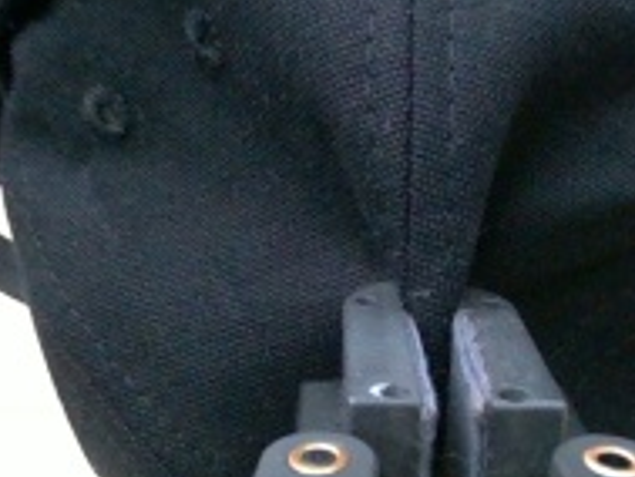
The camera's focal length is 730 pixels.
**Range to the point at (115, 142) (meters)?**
about 0.118 metres

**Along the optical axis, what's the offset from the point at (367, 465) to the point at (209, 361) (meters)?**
about 0.036 metres

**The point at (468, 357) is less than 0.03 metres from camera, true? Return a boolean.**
false

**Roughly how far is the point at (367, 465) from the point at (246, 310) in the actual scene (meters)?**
about 0.038 metres

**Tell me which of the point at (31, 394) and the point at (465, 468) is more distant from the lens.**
the point at (31, 394)

